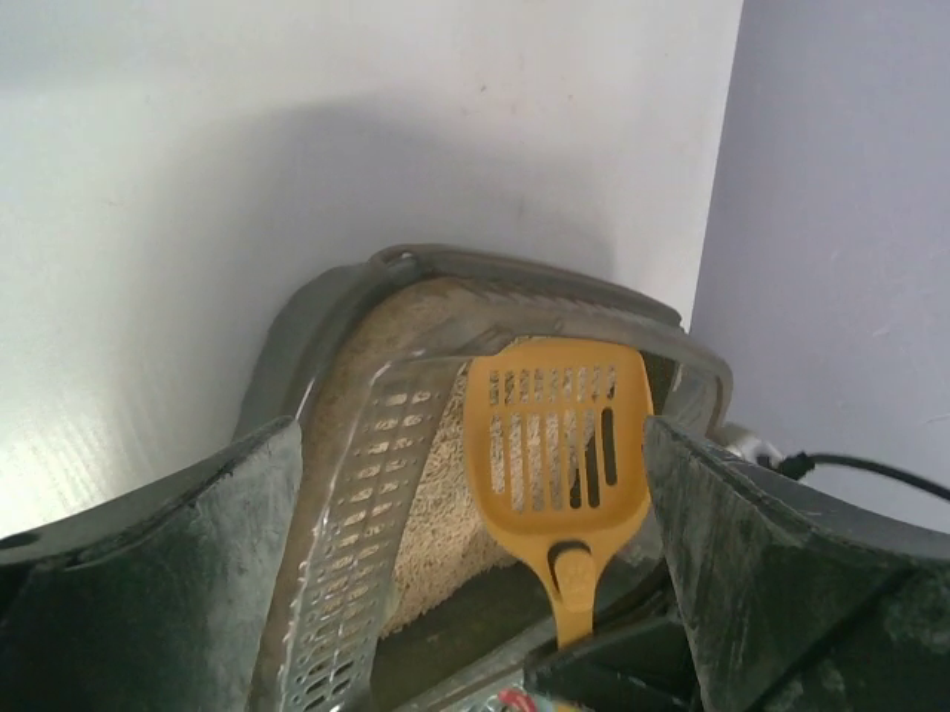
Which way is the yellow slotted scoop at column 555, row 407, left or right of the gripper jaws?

right

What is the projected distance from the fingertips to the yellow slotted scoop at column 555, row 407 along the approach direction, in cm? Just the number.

9.8

